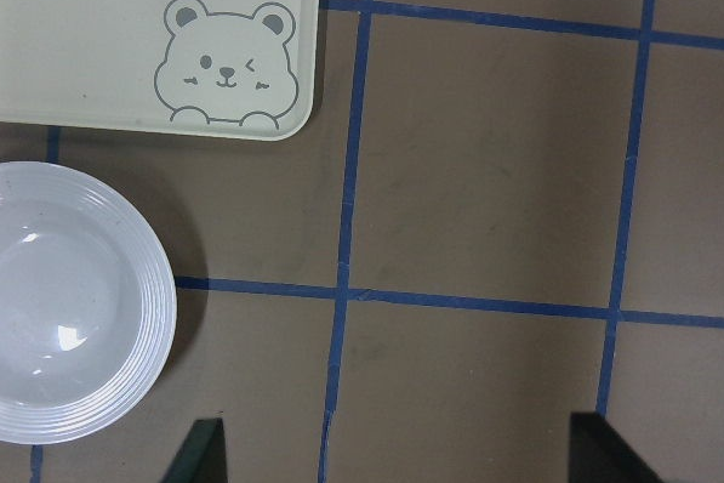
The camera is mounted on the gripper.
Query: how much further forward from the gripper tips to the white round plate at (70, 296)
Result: 30.1 centimetres
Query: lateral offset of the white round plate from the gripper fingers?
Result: 24.4 centimetres left
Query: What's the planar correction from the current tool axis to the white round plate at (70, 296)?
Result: 24.4 centimetres left, 3.5 centimetres down
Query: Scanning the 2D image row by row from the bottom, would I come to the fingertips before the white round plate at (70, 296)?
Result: yes
